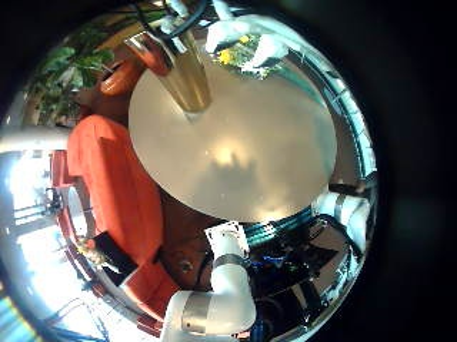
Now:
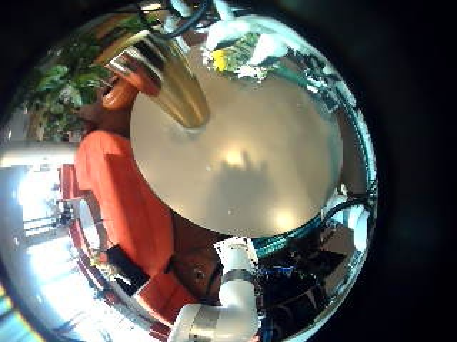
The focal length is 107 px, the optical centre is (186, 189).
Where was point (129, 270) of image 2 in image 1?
[117, 258]
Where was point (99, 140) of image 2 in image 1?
[93, 125]
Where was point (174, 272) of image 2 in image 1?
[162, 263]
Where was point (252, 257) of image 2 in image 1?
[243, 244]
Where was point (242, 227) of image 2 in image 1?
[235, 212]
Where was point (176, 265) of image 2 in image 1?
[164, 256]
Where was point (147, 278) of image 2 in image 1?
[136, 267]
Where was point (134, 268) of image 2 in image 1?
[123, 257]
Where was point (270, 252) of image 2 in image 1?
[260, 243]
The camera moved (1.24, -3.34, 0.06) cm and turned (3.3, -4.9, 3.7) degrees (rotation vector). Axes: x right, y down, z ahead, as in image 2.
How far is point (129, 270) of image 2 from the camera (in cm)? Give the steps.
In image 1: (117, 258)
Lens distortion: too large to triangulate
Depth ≈ 57.9 cm
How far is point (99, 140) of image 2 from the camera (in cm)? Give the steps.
In image 1: (93, 125)
Lens distortion: too large to triangulate
Depth ≈ 110.2 cm
